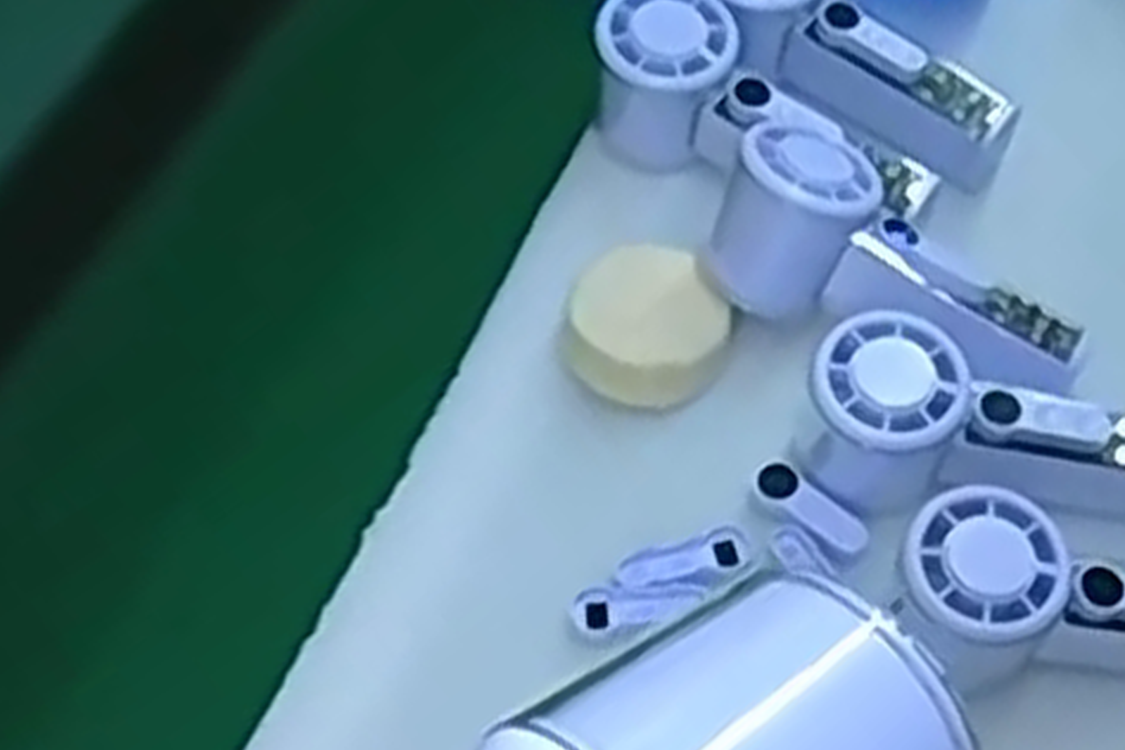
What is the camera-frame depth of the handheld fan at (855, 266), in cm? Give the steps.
Opposite edges: (713, 225), (1081, 338)
True size across the line of sight: about 14.8 cm
Size in pixels = sqrt((1081 - 713)^2 + (338 - 225)^2) = 385 px
Focal length: about 1650 px
Distance from the camera = focal length * true size / size in pixels = 1650 * 14.8 / 385 = 63.4 cm
